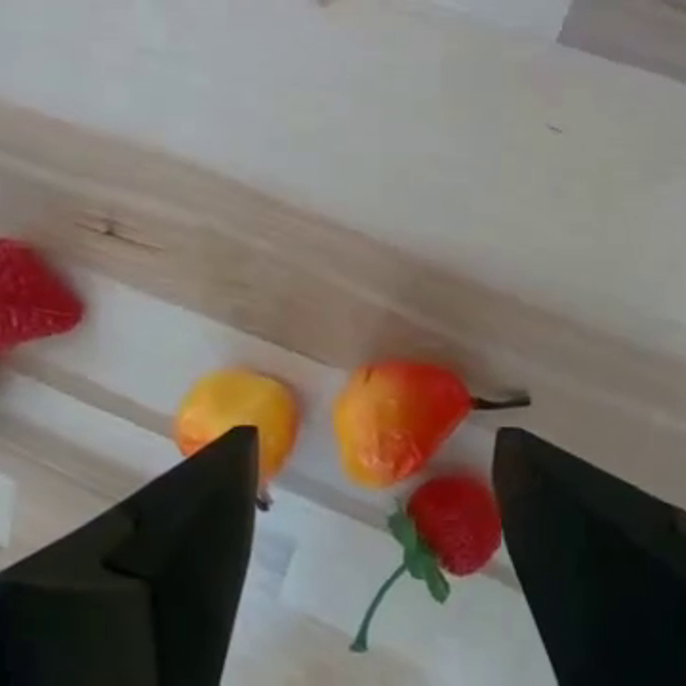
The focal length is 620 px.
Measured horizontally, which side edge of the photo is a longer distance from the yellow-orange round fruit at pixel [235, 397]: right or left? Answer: right
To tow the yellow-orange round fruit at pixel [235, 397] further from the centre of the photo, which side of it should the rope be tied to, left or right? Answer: left
